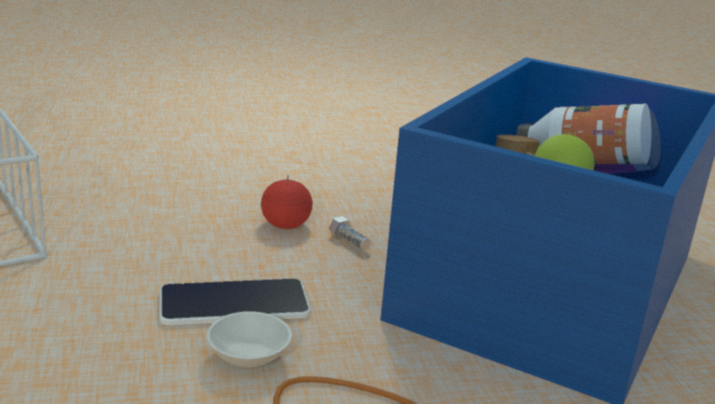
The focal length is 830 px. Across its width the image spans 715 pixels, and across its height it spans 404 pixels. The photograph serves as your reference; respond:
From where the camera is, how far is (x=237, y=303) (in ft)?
2.91

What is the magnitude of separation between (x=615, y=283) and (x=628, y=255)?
0.03 meters

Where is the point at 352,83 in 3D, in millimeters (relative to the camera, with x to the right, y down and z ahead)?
(-11, -247, 1724)

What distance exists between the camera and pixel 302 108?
154.9cm

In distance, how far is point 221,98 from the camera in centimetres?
156.4

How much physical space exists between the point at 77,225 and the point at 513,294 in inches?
22.15

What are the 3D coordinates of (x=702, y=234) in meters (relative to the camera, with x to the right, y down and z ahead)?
(0.484, 0.046, 1.158)

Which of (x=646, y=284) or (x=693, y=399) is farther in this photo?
(x=693, y=399)

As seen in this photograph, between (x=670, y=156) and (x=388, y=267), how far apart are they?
427mm

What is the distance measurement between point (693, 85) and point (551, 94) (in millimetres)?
986

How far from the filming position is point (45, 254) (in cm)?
95.7

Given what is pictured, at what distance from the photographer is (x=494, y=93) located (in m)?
0.99

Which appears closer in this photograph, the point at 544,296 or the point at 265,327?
the point at 544,296

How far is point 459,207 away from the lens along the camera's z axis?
31.41 inches

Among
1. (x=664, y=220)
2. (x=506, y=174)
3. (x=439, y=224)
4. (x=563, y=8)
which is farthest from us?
(x=563, y=8)

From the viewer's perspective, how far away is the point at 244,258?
0.99m

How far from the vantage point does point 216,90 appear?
5.284 feet
